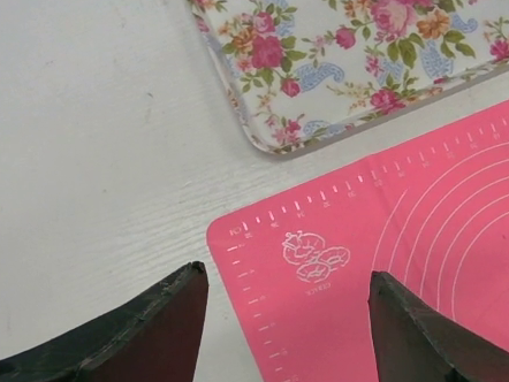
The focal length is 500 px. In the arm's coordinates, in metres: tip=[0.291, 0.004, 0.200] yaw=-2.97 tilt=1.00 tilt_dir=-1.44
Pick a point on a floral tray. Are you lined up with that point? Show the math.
Floral tray: pixel (350, 27)
Spot straight below the gripper: (276, 279)
Gap right in the picture ≈ 0.051 m
Gap up in the picture ≈ 0.182 m
Picture right, in the arm's axes = (cos(yaw), sin(yaw)) = (cos(-2.97), sin(-2.97)) = (-0.985, -0.171)
Picture up, in the arm's axes = (-sin(yaw), cos(yaw)) = (0.171, -0.985)
Move = gap right · picture right + gap up · picture up = 0.051 · (-0.985, -0.171) + 0.182 · (0.171, -0.985) = (-0.019, -0.188) m
Goal = tip + move = (0.291, 0.004) + (-0.019, -0.188) = (0.272, -0.184) m
Length of the move = √((-0.019)² + (-0.188)²) = 0.189 m
Lined up (within 0.02 m)? 0.189 ≥ 0.02, so no
